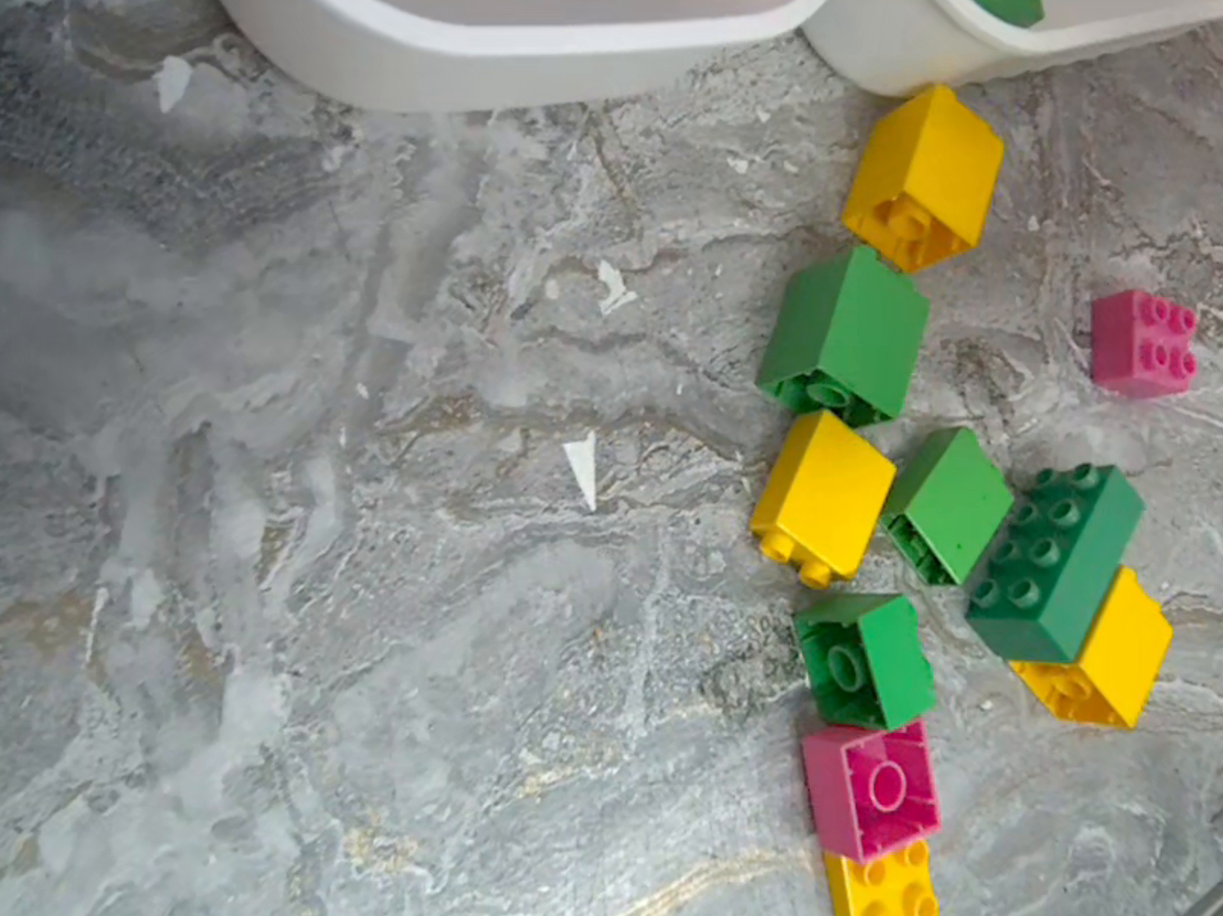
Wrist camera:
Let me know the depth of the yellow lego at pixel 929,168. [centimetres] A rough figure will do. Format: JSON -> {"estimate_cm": 32}
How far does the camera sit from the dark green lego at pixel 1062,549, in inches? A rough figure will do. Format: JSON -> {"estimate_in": 13}
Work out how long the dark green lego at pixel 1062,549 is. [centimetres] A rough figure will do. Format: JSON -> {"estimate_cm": 7}
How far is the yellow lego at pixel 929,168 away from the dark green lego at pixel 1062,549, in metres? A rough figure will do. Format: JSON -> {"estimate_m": 0.12}
